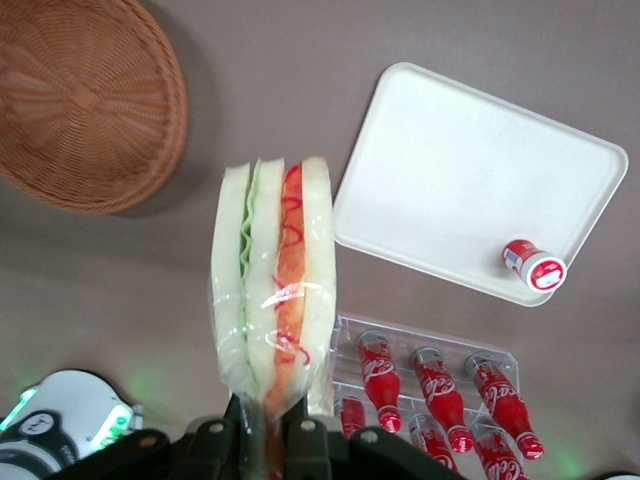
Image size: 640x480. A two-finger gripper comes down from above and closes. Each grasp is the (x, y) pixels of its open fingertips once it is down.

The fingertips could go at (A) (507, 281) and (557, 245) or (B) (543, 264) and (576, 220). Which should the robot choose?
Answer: A

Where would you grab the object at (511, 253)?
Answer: [[516, 286], [554, 247]]

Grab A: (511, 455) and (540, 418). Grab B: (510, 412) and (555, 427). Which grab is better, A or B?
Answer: A

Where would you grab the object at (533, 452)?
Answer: [[506, 438], [537, 425]]

